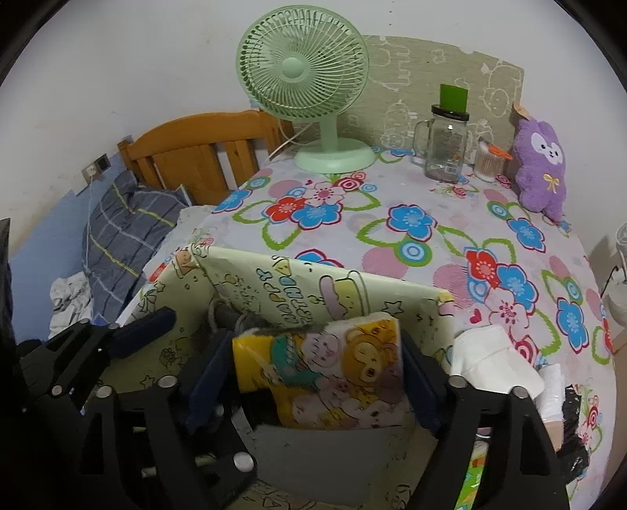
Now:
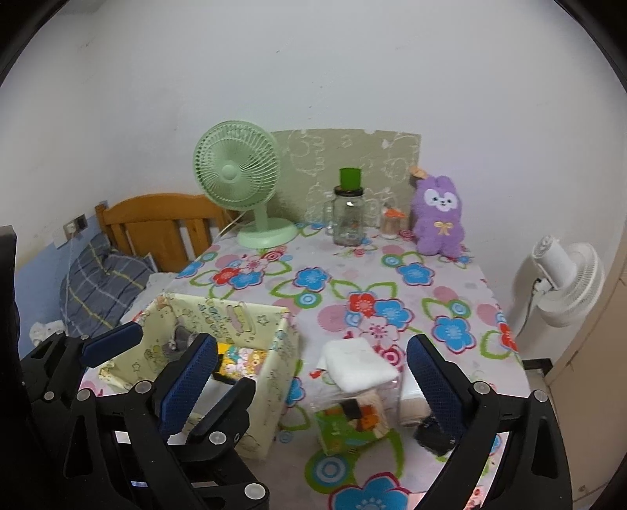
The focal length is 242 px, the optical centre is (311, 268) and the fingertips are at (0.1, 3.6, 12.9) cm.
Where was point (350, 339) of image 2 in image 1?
[484, 325]
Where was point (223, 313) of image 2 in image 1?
[308, 288]
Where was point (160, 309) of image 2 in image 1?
[183, 275]
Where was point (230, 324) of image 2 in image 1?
[320, 307]
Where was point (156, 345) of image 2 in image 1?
[180, 337]
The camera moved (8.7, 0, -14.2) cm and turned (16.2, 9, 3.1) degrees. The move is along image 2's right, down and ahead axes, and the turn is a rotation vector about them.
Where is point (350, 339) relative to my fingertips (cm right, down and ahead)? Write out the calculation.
Same point in image 1: (484, 325)
Lens distortion: too large to triangulate
Depth: about 31.8 cm
Right of the camera: about 5.3 cm
Down from the camera: about 9.6 cm
Offset = (right, down, depth) - fingertips = (5.3, 9.6, 31.8) - (0.1, 3.6, 12.9) = (5.2, 6.0, 18.9) cm
Would closing now pinch that exact spot? no
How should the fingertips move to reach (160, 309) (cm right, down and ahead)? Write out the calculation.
Same point in image 1: (183, 275)
Lens distortion: too large to triangulate
Depth: about 28.7 cm
Right of the camera: about -21.1 cm
Down from the camera: about 5.7 cm
Offset = (right, down, depth) - fingertips = (-21.1, 5.7, 28.7) - (0.1, 3.6, 12.9) = (-21.2, 2.1, 15.8) cm
Would closing now pinch that exact spot? no
